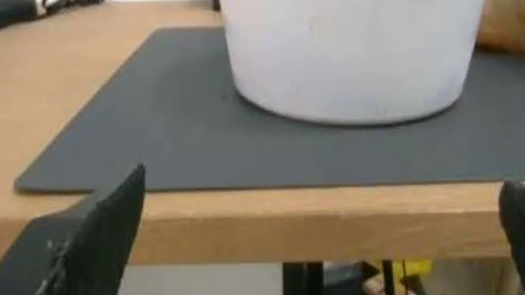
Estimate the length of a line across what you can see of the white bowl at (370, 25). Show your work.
Real size ~ 18.7 cm
Edges: (225, 25), (477, 25)
Apparent size = 477 - 225 = 252 px
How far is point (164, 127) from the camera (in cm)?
35.0
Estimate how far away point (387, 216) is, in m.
0.269
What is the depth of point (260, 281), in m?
1.067
